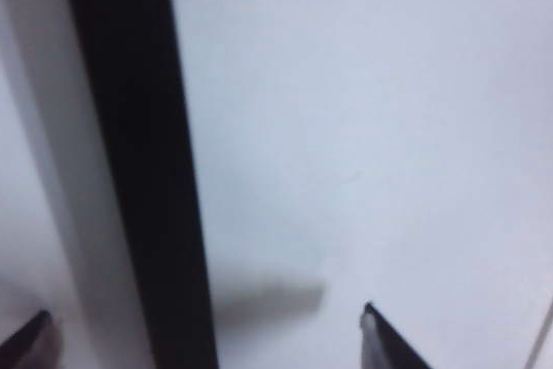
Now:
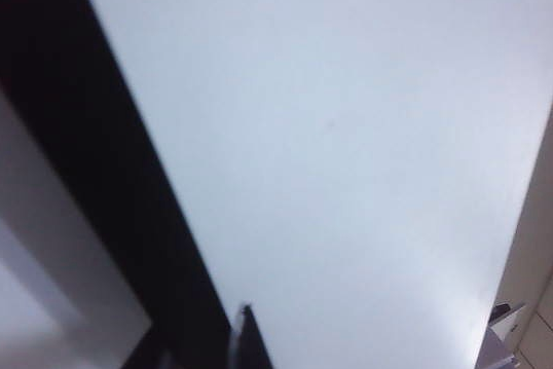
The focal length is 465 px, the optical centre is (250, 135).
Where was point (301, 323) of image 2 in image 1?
out of view
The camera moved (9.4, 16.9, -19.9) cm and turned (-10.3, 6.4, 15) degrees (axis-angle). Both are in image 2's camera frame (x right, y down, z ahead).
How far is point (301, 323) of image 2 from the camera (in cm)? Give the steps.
Same point in image 1: out of view, so can't triangulate
Depth ≈ 17.2 cm
